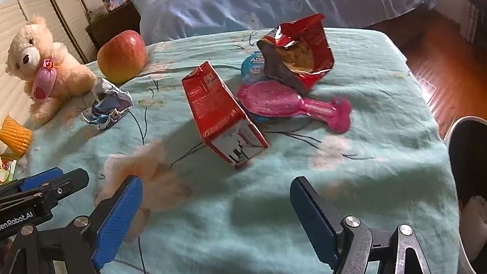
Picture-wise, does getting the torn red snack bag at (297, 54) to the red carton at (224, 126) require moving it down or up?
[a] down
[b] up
a
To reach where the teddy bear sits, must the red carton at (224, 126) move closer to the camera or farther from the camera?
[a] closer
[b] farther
b
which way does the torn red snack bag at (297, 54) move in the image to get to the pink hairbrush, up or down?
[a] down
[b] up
a
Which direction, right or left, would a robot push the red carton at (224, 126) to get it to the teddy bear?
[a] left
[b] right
a
